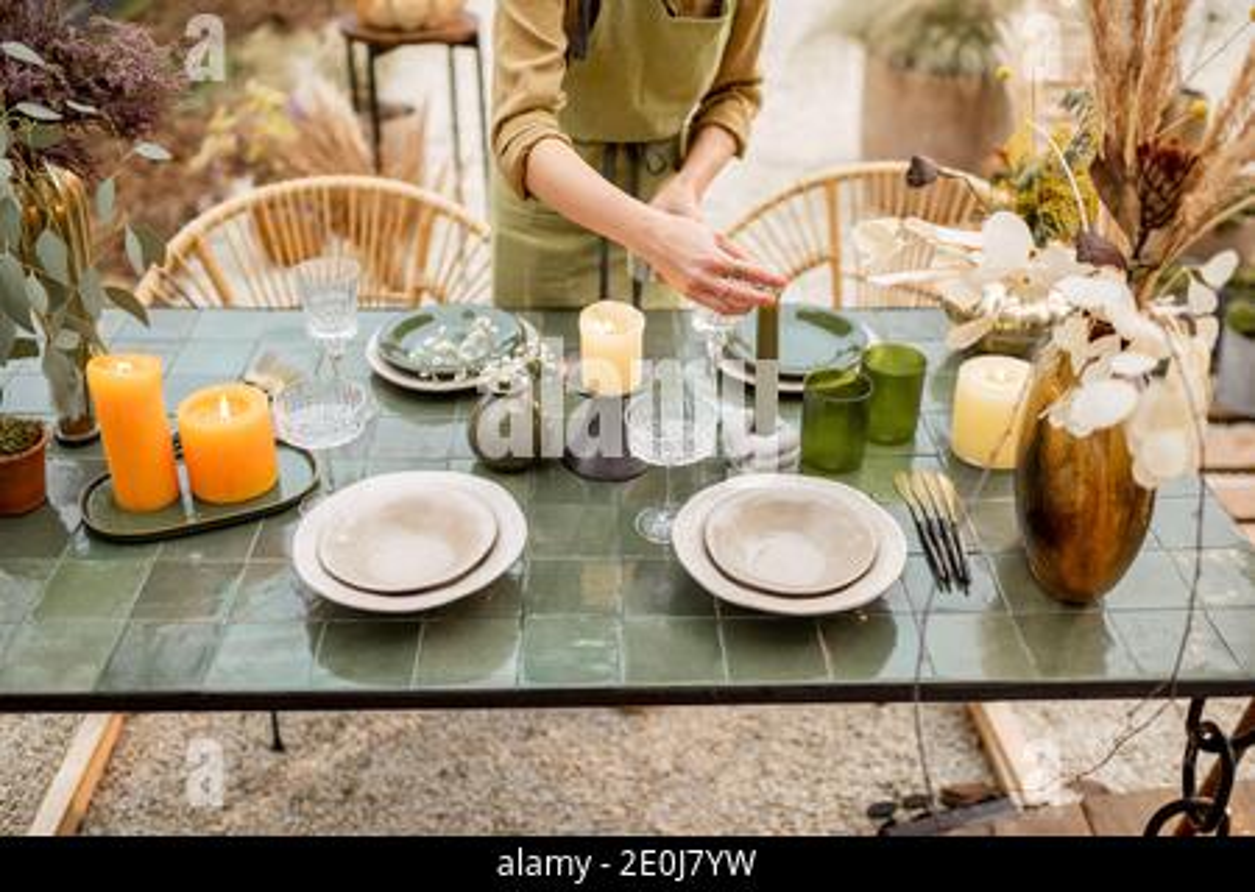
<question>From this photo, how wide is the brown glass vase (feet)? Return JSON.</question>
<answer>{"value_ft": 0.5}</answer>
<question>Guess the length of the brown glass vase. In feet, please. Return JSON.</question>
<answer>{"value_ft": 0.9}</answer>
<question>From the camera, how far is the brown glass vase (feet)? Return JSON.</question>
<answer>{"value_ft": 7.2}</answer>
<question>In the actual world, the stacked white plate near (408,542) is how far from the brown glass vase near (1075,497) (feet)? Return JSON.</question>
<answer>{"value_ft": 2.4}</answer>
